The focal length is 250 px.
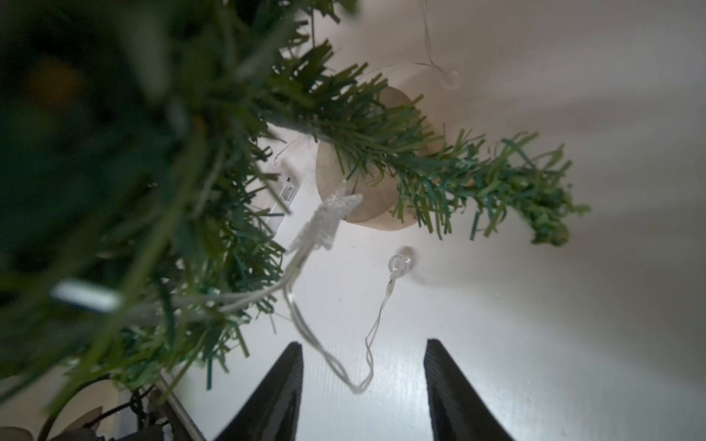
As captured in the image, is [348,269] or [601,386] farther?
[348,269]

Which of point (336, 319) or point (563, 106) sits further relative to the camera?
point (336, 319)

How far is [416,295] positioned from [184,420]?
1.343 feet

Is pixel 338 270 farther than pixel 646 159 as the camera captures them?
Yes

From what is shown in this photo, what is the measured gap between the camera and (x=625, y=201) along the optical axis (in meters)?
0.133

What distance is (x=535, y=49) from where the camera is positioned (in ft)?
0.554

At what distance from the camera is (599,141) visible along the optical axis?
14.3 centimetres

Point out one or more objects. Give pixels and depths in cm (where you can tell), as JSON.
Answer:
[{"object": "tabletop", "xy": [573, 305], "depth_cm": 13.9}, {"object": "end bulb", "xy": [398, 263], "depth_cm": 20.2}, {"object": "string lights", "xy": [359, 388]}]

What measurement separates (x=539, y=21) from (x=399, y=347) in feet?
0.789

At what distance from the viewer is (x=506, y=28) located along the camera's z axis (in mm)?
182

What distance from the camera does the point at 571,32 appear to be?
0.520 ft

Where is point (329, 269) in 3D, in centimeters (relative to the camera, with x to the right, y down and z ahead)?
(-2.8, 4.9, 24.4)

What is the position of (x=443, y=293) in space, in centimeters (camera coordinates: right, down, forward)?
(6.2, 5.2, 18.0)

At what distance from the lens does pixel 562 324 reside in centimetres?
14.0

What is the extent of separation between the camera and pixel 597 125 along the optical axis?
14.4 cm

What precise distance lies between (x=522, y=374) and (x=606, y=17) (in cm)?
20.7

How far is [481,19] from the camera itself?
0.634ft

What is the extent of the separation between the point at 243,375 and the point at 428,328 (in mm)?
245
